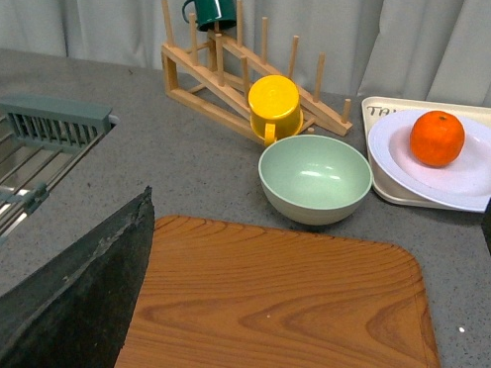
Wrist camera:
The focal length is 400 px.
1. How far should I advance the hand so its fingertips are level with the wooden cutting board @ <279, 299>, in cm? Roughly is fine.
Approximately 17 centimeters.
